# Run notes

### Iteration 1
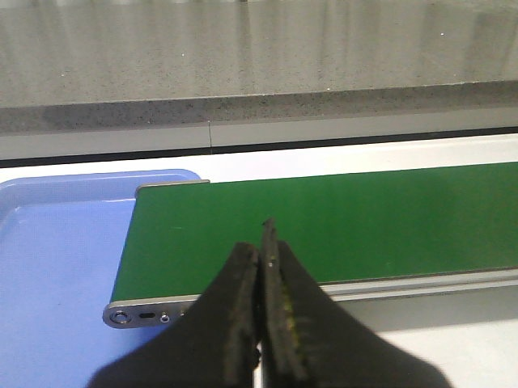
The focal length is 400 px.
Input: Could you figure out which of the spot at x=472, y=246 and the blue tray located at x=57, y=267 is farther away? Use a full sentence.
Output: Given the spot at x=472, y=246 and the blue tray located at x=57, y=267, the farther one from the lens is the blue tray located at x=57, y=267.
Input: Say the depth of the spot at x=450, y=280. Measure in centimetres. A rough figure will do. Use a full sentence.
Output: The spot at x=450, y=280 lies at roughly 33 cm from the camera.
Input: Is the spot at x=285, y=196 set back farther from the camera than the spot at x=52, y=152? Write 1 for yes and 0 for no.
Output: 0

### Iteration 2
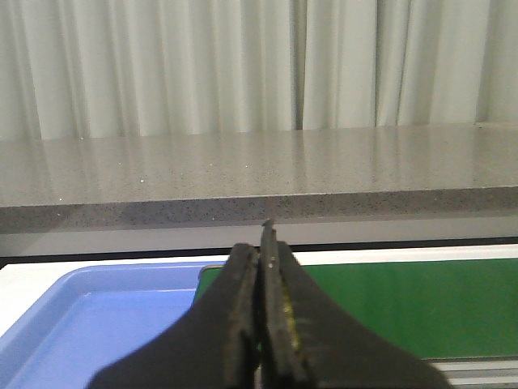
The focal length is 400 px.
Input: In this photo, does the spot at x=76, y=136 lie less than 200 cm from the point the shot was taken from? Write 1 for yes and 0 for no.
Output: 1
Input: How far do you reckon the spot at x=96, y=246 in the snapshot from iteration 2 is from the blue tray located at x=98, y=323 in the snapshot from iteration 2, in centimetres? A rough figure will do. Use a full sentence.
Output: The real-world distance between the spot at x=96, y=246 in the snapshot from iteration 2 and the blue tray located at x=98, y=323 in the snapshot from iteration 2 is approximately 19 cm.
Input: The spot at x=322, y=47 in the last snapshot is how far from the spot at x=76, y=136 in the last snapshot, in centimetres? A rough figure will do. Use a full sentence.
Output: As the crow flies, the spot at x=76, y=136 in the last snapshot to the spot at x=322, y=47 in the last snapshot is 75 cm.
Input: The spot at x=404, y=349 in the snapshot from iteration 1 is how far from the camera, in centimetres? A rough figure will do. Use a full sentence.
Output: The estimated depth of the spot at x=404, y=349 in the snapshot from iteration 1 from the camera is 34 cm.
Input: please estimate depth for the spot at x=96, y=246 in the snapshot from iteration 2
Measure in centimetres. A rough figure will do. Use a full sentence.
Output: The camera depth at the spot at x=96, y=246 in the snapshot from iteration 2 is 63 cm.
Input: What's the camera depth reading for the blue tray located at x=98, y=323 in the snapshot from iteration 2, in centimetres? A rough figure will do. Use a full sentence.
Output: From the lens, the blue tray located at x=98, y=323 in the snapshot from iteration 2 is about 47 cm away.
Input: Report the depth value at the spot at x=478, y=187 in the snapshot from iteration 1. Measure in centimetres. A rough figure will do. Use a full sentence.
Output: The distance between the lens and the spot at x=478, y=187 in the snapshot from iteration 1 is 42 cm.
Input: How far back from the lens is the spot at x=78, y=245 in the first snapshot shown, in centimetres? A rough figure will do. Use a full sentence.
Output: The depth of the spot at x=78, y=245 in the first snapshot shown is 45 cm.
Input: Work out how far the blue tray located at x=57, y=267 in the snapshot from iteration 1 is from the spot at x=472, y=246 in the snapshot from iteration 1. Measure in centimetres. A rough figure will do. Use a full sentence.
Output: Measured point to point, the blue tray located at x=57, y=267 in the snapshot from iteration 1 and the spot at x=472, y=246 in the snapshot from iteration 1 are 41 cm apart.
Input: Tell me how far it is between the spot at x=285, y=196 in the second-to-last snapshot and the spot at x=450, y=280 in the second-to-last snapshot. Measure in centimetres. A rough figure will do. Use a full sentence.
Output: The direct distance between the spot at x=285, y=196 in the second-to-last snapshot and the spot at x=450, y=280 in the second-to-last snapshot works out to 17 cm.
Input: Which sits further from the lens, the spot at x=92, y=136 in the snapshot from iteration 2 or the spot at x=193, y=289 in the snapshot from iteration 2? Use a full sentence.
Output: Given the spot at x=193, y=289 in the snapshot from iteration 2 and the spot at x=92, y=136 in the snapshot from iteration 2, the farther one from the lens is the spot at x=92, y=136 in the snapshot from iteration 2.
